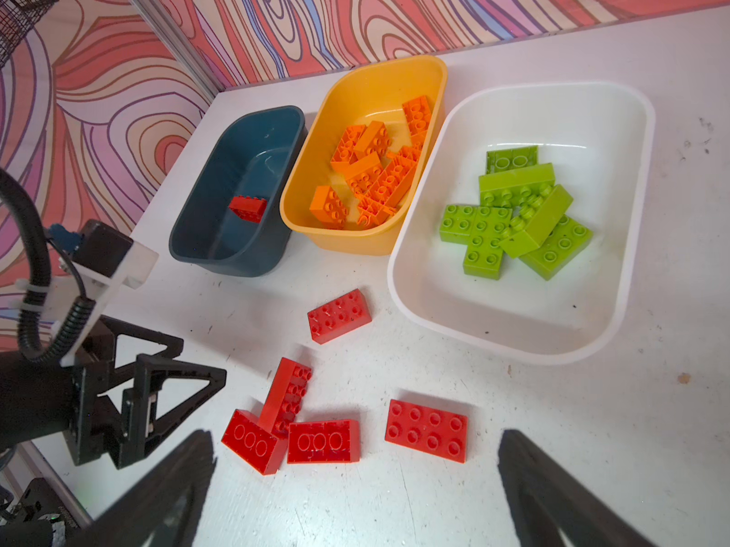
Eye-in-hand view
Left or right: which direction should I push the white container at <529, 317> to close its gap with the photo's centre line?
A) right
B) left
B
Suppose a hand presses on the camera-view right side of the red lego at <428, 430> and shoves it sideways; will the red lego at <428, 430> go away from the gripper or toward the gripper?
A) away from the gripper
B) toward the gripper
B
